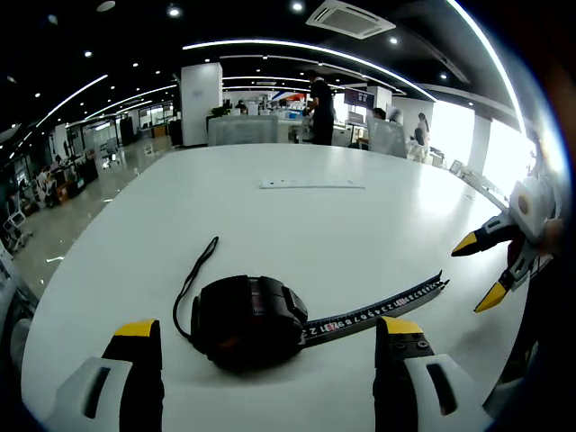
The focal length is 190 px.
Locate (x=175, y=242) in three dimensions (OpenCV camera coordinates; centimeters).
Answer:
(-16.1, 2.3, 26.8)

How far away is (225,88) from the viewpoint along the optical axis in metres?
5.16

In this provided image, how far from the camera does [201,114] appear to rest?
14.255 feet

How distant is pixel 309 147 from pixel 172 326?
931mm

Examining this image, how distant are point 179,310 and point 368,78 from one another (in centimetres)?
704.0

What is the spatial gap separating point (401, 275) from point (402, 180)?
545 millimetres

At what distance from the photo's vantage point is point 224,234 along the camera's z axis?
0.29 metres

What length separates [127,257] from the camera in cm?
22.8

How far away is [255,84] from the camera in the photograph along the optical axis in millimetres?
5229

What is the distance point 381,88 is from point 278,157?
6.42 meters

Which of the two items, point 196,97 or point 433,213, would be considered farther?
point 196,97

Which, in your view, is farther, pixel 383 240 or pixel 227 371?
pixel 383 240

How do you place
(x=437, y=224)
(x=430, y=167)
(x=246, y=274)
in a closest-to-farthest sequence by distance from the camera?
1. (x=246, y=274)
2. (x=437, y=224)
3. (x=430, y=167)

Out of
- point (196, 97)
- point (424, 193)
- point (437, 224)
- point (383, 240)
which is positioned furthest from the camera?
point (196, 97)

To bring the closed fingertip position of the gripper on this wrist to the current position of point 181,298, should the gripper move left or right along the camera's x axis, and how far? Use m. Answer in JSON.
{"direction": "left", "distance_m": 0.116}

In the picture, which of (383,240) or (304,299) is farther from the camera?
(383,240)

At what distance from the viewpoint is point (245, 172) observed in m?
0.53

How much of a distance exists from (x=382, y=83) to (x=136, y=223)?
6876 mm

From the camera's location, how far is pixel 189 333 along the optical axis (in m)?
0.16

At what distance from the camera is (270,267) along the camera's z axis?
0.24 m

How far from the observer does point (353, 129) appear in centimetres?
326.5

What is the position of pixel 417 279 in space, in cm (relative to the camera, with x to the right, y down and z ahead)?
(20.5, 7.7, 22.2)

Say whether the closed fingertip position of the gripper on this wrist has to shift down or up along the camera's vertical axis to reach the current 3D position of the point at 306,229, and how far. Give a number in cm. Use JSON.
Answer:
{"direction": "up", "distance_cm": 5.5}

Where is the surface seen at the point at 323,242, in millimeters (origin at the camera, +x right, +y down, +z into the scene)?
(68, 23, 288)

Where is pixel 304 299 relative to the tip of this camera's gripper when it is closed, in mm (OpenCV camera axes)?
(25, 22, 88)

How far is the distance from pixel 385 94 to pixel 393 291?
270.97 inches

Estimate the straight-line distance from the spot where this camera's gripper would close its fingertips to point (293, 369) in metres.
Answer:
0.07
